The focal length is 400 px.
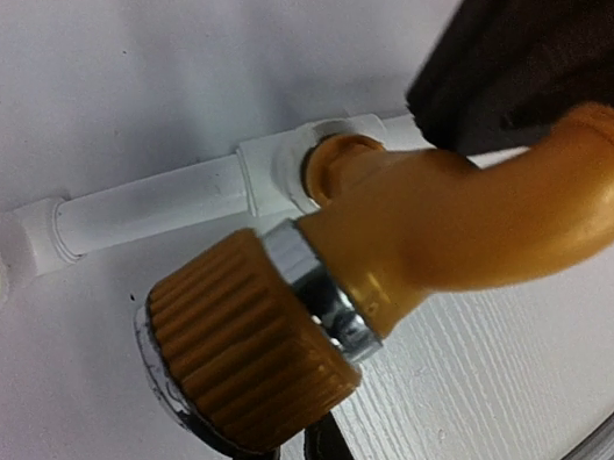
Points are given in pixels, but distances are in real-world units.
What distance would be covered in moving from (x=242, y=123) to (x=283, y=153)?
46mm

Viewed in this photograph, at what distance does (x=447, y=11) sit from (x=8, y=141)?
11.01 inches

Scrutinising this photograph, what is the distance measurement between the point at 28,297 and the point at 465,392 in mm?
233

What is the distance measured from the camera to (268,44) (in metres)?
0.200

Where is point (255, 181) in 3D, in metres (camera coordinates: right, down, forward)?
(-0.022, -0.020, 0.166)

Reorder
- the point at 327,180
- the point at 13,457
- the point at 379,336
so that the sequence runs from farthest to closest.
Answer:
the point at 13,457 → the point at 327,180 → the point at 379,336

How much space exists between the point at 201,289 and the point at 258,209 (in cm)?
11.0

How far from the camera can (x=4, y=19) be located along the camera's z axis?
0.187 metres

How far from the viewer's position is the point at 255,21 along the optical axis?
20.2cm

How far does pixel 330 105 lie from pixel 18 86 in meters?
0.188

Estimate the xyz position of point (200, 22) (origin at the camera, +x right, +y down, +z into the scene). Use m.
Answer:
(-0.060, -0.118, 0.198)

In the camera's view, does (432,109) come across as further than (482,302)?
No

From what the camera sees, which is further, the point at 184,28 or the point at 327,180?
the point at 184,28

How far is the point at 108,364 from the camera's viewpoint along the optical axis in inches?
6.68

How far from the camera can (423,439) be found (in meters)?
0.180

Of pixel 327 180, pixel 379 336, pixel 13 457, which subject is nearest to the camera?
pixel 379 336

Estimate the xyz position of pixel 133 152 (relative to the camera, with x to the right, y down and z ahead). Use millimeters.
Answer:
(-88, -39, 185)

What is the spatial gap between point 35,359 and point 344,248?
0.191 m

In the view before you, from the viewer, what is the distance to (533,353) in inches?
7.55

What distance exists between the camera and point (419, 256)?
0.057 m

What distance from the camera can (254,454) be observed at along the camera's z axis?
6.3cm

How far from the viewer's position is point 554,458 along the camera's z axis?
0.185m
